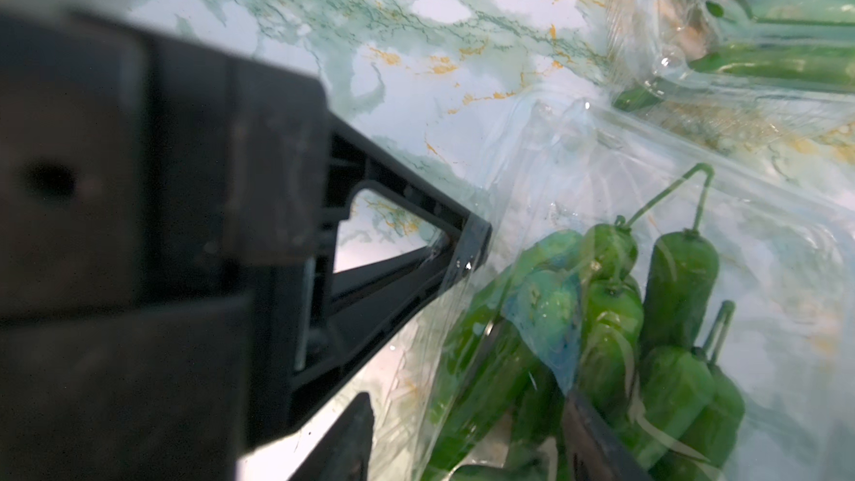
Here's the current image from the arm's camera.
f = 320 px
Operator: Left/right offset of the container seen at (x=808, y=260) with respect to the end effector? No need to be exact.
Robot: Right by 19 centimetres
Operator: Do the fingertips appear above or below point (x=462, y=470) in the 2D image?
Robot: Above
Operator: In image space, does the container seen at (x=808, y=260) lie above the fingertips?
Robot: Yes
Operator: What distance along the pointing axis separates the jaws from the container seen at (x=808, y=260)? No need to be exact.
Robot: ~8 centimetres
